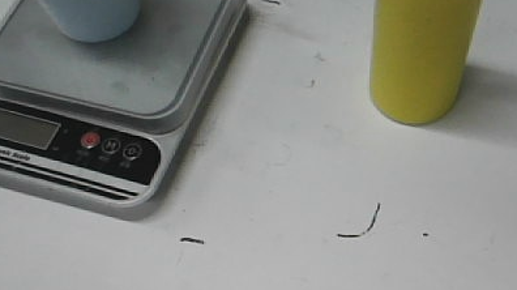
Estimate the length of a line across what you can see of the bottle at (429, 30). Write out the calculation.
True size ~ 6.1 cm
Edge pixels: (374, 27), (473, 34)
Size in the image = sqrt((473 - 374)**2 + (34 - 27)**2) = 99 px
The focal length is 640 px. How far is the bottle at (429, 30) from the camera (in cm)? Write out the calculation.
Depth = focal length * true size / size in the image = 640 * 6.1 / 99 = 39.4 cm
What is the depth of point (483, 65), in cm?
47.5
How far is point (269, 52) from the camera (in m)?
0.48
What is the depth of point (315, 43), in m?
0.48
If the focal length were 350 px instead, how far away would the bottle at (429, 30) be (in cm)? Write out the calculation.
Depth = focal length * true size / size in the image = 350 * 6.1 / 99 = 21.6 cm
